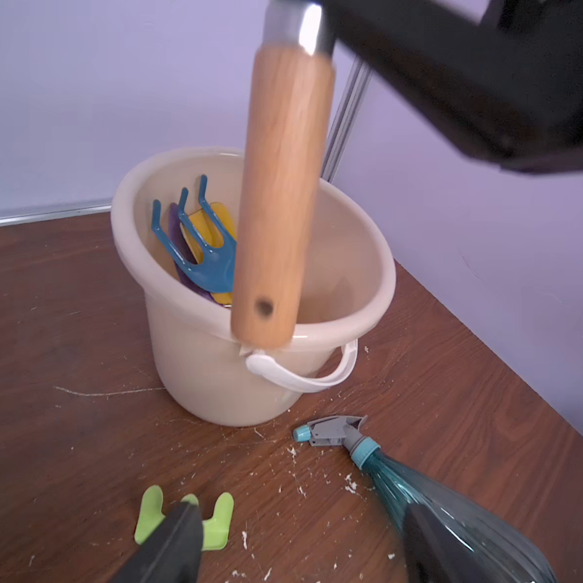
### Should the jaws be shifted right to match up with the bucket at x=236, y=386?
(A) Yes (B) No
B

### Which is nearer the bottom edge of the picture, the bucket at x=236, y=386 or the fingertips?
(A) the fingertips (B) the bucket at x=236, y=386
A

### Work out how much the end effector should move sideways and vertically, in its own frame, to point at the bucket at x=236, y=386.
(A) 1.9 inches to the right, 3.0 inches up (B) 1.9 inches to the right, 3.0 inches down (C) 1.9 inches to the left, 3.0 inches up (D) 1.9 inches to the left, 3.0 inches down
D

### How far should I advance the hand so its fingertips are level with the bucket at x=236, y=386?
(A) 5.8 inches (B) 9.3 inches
A

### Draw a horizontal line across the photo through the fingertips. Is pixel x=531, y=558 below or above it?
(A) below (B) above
A

